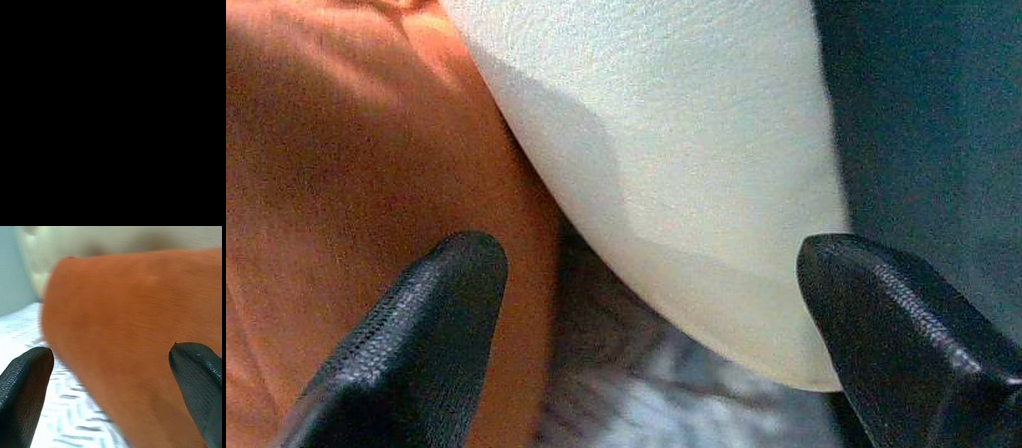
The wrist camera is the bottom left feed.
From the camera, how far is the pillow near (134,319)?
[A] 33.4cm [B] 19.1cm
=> [B]
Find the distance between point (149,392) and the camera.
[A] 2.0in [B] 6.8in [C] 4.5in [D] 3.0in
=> [B]
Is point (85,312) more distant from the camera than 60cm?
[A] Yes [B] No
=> [B]
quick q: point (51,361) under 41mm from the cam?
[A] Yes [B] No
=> [B]
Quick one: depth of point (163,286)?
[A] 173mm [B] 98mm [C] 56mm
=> [A]
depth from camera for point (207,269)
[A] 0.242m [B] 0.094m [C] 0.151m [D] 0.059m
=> [C]
